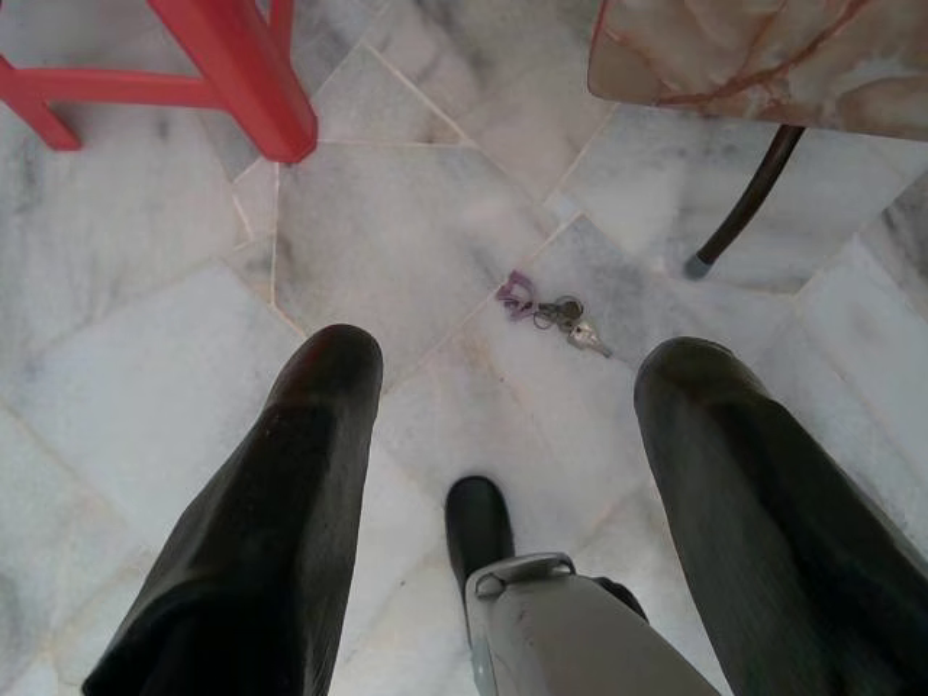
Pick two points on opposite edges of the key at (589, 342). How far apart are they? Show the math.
True size ≈ 4.4 cm
Endpoints: (573, 326), (600, 353)
Apparent size = √((600 − 573)² + (353 − 326)²) = 38 px
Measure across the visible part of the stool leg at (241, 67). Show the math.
True size ≈ 7.8 cm
Endpoints: (213, 88), (275, 43)
Apparent size = √((275 − 213)² + (88 − 43)²) = 77 px
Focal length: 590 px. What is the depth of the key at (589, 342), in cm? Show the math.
Depth = focal length × true size / apparent size = 590 × 4.4 / 38 = 68.3 cm
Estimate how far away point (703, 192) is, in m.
0.72
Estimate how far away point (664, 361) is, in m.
0.10
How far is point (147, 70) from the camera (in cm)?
75.2
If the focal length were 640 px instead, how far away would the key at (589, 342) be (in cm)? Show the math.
Depth = focal length × true size / apparent size = 640 × 4.4 / 38 = 74.1 cm
